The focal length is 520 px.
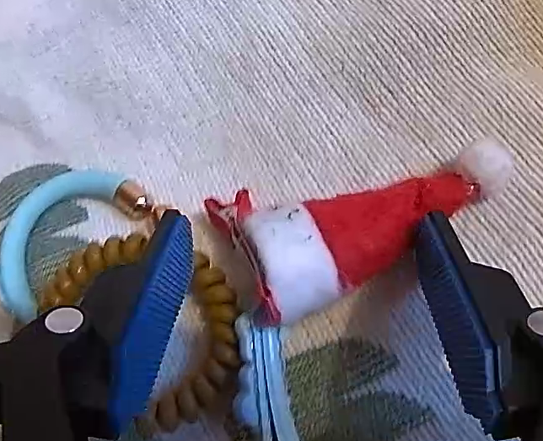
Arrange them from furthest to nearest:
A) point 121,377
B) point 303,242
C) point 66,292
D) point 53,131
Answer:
1. point 53,131
2. point 66,292
3. point 303,242
4. point 121,377

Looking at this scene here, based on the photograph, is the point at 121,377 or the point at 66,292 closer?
the point at 121,377

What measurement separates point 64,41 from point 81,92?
0.91 inches

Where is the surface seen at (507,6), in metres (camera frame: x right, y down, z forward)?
(0.068, -0.059, 0.130)

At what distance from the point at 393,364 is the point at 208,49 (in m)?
0.110

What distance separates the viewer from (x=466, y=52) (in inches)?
5.24

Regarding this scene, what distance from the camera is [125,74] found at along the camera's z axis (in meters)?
0.168

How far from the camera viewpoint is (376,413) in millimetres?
121

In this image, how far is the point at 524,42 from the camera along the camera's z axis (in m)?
0.128

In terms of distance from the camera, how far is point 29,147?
176 mm

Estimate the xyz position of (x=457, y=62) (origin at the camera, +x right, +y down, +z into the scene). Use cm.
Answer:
(5.2, -4.2, 13.4)

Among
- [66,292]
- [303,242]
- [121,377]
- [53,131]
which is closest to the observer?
[121,377]

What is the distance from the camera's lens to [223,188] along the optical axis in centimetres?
15.2

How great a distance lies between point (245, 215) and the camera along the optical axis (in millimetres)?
128

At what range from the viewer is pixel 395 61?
140 millimetres

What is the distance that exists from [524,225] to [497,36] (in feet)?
0.178

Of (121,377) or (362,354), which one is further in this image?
(362,354)

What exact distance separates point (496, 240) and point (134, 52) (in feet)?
0.422

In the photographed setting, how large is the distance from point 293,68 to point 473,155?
2.35 inches

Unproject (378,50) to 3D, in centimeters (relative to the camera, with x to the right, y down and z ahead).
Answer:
(3.1, -4.9, 14.3)

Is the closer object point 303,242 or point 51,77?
point 303,242

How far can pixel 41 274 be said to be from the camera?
160mm

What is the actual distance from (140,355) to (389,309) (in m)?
0.064
